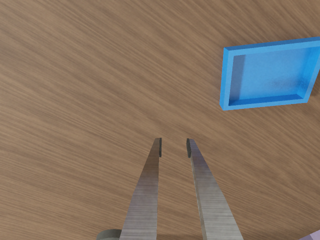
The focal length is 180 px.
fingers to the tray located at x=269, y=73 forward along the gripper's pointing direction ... 9.6 centimetres
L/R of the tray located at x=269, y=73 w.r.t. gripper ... right
